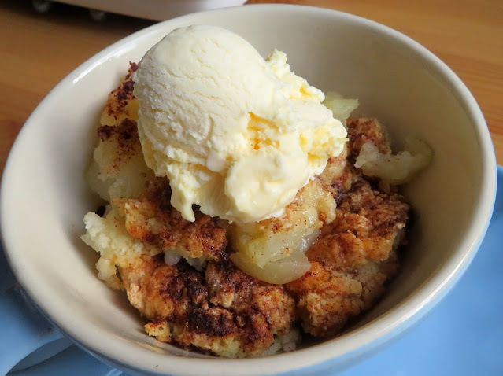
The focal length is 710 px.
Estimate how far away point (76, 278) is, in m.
0.197
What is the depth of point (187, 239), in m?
0.197
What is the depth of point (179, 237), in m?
0.198
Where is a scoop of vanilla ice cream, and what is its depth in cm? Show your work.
Pixel: (230, 124)
Opposite edges: (143, 58), (305, 182)
Apparent size = sqrt((305 - 143)^2 + (182 - 58)^2) = 204 px
Real size: about 5.5 cm
Depth = focal length * real size / apparent size = 710 * 5.5 / 204 = 19.1 cm
